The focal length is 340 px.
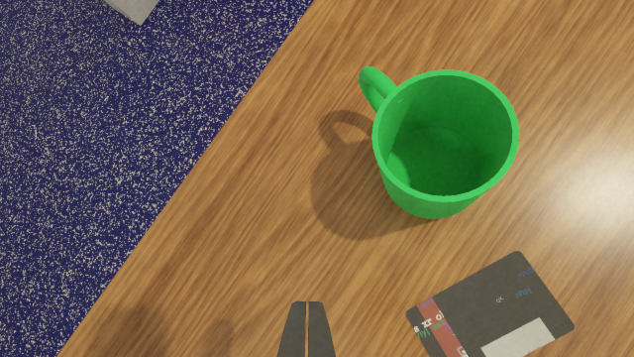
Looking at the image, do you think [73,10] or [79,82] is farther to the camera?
[73,10]

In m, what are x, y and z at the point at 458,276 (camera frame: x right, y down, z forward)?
(0.095, 0.066, 0.231)

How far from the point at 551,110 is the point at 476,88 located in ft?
0.323

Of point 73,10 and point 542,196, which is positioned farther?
point 73,10

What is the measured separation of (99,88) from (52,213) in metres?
0.603

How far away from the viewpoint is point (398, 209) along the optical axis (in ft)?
0.820

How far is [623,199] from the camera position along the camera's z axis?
217 millimetres

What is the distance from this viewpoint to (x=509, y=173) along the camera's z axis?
237mm

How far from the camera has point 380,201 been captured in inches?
10.01

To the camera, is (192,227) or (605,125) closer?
(605,125)

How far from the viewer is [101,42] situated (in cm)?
167.8

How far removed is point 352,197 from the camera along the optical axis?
0.854 ft

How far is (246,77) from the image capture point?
1422 mm

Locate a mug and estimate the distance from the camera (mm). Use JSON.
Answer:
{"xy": [440, 138], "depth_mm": 249}

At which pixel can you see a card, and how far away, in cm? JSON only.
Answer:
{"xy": [491, 313], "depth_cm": 22.1}

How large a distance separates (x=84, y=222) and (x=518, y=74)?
169.4 centimetres

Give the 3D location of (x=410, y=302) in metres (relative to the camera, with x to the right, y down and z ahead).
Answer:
(0.064, 0.085, 0.235)

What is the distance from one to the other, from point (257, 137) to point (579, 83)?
24.0 centimetres

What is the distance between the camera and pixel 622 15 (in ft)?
0.787
